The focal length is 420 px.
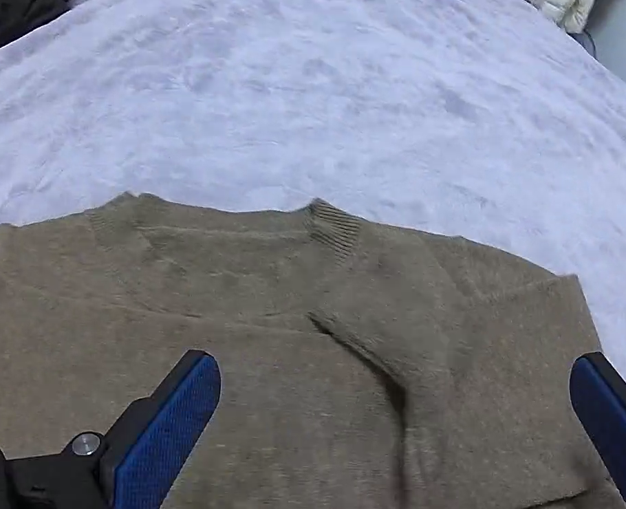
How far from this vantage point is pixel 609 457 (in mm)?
71

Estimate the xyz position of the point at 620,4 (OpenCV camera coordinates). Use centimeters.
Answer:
(129.3, -110.5, 124.9)

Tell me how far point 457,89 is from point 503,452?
393 mm

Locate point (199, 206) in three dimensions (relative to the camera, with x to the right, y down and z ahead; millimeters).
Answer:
(-81, -32, 292)

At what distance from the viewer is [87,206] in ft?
0.900

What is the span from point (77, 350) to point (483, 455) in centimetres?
22.6

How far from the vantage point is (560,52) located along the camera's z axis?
2.219 feet

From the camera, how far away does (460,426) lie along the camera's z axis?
8.14 inches

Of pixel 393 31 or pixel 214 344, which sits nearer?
pixel 214 344

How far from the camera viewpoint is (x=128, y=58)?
1.291ft

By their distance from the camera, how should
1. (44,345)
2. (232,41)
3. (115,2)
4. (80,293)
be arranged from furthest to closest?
(115,2) → (232,41) → (80,293) → (44,345)

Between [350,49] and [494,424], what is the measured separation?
446 mm

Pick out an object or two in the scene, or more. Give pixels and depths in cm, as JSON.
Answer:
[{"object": "lilac bedspread", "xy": [356, 71], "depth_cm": 44.1}, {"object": "tan knit sweater", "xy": [252, 381], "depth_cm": 21.6}]

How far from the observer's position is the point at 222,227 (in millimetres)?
281

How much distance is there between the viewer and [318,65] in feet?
1.452

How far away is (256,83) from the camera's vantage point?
401 millimetres

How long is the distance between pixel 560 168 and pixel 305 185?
27.5cm

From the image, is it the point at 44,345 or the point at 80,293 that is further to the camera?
the point at 80,293
